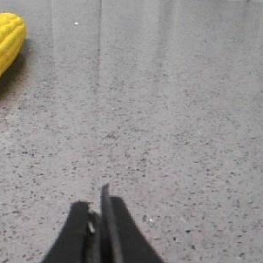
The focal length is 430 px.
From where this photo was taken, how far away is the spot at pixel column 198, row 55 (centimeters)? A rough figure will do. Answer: about 48cm
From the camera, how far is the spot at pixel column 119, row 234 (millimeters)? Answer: about 93mm
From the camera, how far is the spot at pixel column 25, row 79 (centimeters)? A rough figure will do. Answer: about 39cm
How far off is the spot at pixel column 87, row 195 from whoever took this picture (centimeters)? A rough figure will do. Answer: about 25cm
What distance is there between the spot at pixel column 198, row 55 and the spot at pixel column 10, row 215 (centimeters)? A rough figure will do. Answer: about 31cm
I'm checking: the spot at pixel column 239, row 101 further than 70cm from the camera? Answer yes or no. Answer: no
